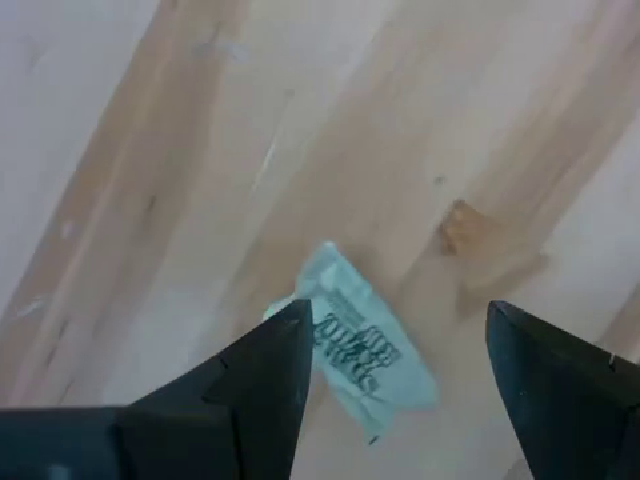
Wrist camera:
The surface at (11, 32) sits ten centimetres from the camera.
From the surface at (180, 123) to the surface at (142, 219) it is three centimetres.
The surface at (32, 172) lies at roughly eleven centimetres from the camera.
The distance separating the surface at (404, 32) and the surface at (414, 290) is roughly seven centimetres.
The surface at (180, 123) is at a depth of eleven centimetres.
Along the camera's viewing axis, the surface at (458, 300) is thirteen centimetres out.
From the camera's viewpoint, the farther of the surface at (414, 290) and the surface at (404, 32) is the surface at (414, 290).
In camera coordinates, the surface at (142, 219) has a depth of twelve centimetres.
